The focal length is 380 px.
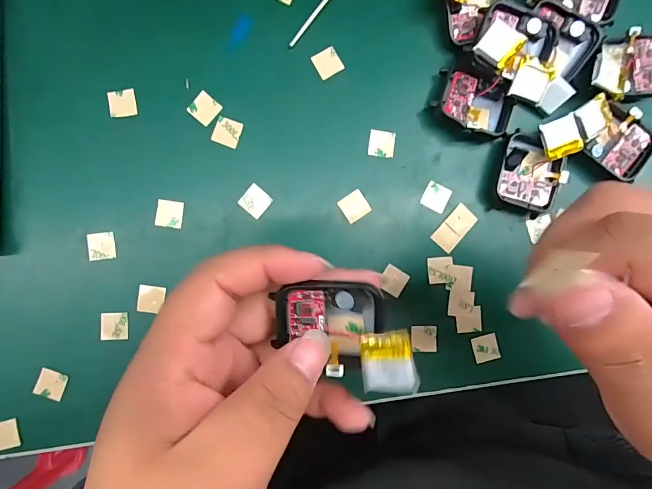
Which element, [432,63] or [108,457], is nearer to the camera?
[108,457]

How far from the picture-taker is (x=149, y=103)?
0.697 ft

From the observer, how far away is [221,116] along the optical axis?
0.218 m

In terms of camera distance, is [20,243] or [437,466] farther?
[437,466]

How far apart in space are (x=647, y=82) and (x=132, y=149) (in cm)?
30.9

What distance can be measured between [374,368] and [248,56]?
0.612ft

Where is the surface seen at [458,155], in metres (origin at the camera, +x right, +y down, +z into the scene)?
(0.078, -0.054, 0.235)

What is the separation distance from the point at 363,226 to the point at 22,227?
0.653ft

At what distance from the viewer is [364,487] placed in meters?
0.224

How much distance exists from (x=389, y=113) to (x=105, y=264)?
0.191 meters

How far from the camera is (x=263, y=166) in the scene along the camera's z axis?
0.725 ft

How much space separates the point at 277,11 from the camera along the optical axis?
22.2cm

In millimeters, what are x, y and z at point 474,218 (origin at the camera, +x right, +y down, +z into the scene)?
(89, -16, 238)

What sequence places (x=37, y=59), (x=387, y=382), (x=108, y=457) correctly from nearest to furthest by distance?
(x=108, y=457)
(x=387, y=382)
(x=37, y=59)

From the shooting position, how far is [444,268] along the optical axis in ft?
0.771

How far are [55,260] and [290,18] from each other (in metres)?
0.198

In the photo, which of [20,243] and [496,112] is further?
[496,112]

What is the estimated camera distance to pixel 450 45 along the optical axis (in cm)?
23.3

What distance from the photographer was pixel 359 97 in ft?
0.756

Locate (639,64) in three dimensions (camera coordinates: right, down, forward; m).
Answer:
(0.186, -0.108, 0.245)

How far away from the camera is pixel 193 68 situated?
217 millimetres

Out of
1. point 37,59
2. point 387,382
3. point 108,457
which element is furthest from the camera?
point 37,59

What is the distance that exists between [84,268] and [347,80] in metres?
0.191
